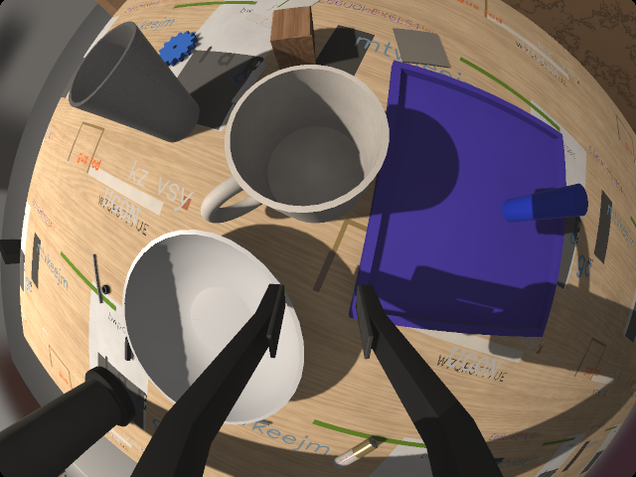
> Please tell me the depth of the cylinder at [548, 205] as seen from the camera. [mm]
115 millimeters
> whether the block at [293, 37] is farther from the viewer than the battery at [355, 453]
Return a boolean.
False
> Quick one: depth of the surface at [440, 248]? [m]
0.176 meters
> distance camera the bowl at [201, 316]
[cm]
18.8 centimeters
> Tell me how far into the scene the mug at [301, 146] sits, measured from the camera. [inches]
7.2 inches
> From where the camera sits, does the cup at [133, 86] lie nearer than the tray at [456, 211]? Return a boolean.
True
